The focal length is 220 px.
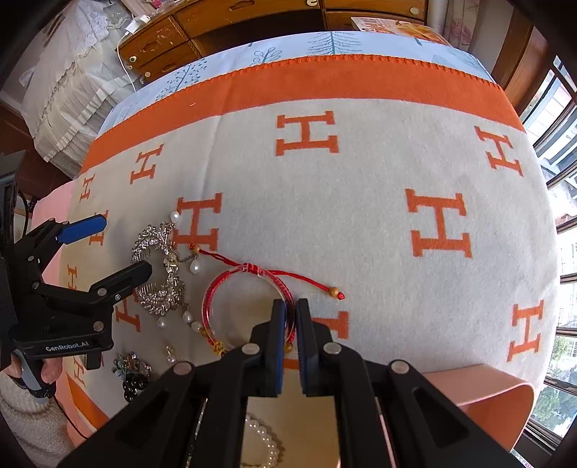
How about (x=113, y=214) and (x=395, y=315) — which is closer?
(x=395, y=315)

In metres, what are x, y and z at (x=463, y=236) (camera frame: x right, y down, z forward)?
(0.113, -0.008, 0.110)

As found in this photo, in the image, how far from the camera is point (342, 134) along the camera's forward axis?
142 mm

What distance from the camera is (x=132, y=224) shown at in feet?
0.580

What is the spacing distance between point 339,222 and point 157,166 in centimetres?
18.4

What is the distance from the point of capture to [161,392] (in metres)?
0.048

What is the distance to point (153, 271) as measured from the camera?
6.19 inches

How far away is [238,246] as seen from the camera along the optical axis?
0.144 meters

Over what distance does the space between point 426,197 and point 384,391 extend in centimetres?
11.8

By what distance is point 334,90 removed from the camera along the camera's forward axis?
0.151m

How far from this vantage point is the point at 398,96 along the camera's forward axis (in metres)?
0.137

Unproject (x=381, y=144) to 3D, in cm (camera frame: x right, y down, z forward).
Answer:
(6.5, -7.3, 13.4)

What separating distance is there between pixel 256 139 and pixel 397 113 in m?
0.116

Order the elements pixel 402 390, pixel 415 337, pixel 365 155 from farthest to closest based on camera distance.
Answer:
pixel 365 155 → pixel 415 337 → pixel 402 390

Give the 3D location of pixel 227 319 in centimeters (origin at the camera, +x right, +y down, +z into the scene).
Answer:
(-4.1, 4.7, 13.7)

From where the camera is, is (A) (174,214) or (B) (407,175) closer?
(B) (407,175)

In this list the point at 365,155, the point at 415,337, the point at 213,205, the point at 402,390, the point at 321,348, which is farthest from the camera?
the point at 213,205

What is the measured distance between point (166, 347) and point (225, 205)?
123 mm

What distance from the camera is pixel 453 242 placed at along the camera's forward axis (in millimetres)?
112

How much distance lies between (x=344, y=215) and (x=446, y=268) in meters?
0.074

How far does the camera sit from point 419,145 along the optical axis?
12.7cm

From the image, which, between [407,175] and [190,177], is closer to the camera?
[407,175]

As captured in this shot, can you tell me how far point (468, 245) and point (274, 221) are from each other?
131mm
